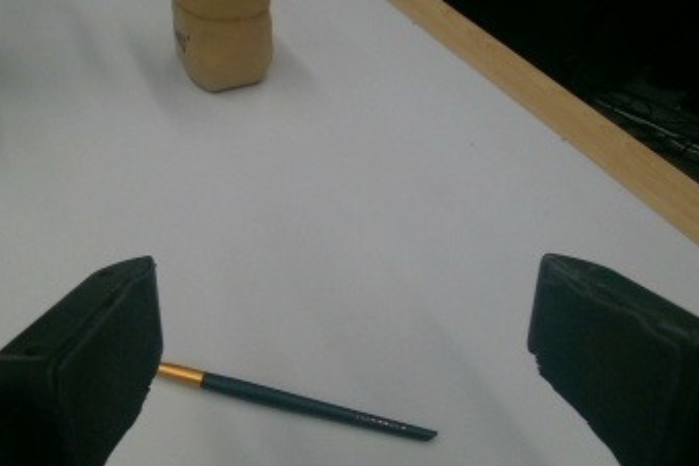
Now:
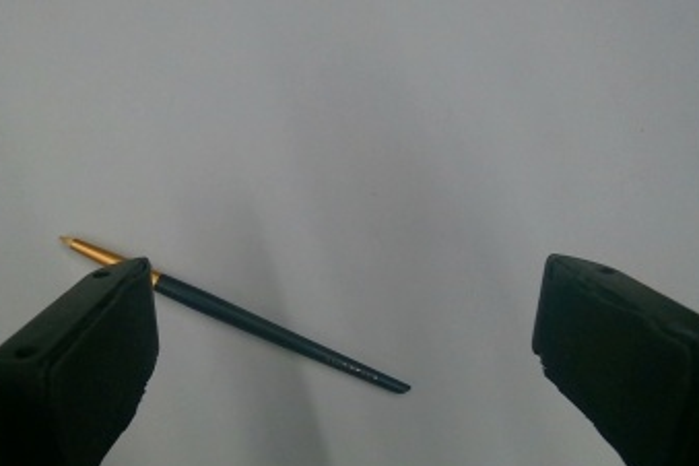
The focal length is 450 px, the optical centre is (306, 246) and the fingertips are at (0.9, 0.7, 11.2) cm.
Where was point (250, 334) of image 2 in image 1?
[284, 411]
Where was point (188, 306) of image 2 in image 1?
[231, 395]
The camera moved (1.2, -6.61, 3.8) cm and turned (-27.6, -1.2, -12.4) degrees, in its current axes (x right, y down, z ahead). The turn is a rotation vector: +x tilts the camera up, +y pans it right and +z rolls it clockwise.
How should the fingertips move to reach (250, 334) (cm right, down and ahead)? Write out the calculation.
Same point in image 1: (284, 411)
Lens distortion: small
Without the rotation = (284, 411) rotated by (27.6, 1.2, 12.4) degrees = (284, 182)
Parallax in y = 182 − 334 = -152 px
Pixels from centre = 182 − 246 = -64 px
Depth = (focal length × move down − pixels from centre × move ahead) / parallax = (450 × (-6.61) − (-64) × 3.8) / (-152) = (-2974.5 − (-243.2)) / (-152) = -2731.3 / (-152) = 18.0 cm
Right of the camera = (x − centre x) × depth / focal length = (250 − 306) × 18.0 / 450 = -2.2 cm
Down from the camera = (y − centre y) × depth / focal length = (334 − 246) × 18.0 / 450 = 3.5 cm
Offset = (right, down, depth) − fingertips = (-2.2, 3.5, 18.0) − (0.9, 0.7, 11.2) = (-3.1, 2.8, 6.8) cm
Would the fingertips close on that exact spot? no
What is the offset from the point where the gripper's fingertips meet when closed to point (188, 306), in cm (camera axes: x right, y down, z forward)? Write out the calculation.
Same point in image 1: (231, 395)
Lens distortion: small
Without the rotation = (231, 395) rotated by (27.6, 1.2, 12.4) degrees = (237, 156)
Parallax in y = 156 − 306 = -150 px
Pixels from centre = 156 − 246 = -90 px
Depth = (focal length × move down − pixels from centre × move ahead) / parallax = (450 × (-6.61) − (-90) × 3.8) / (-150) = (-2974.5 − (-342)) / (-150) = -2632.5 / (-150) = 17.6 cm
Right of the camera = (x − centre x) × depth / focal length = (188 − 306) × 17.6 / 450 = -4.6 cm
Down from the camera = (y − centre y) × depth / focal length = (306 − 246) × 17.6 / 450 = 2.3 cm
Offset = (right, down, depth) − fingertips = (-4.6, 2.3, 17.6) − (0.9, 0.7, 11.2) = (-5.5, 1.6, 6.4) cm
Would the fingertips close on that exact spot? no
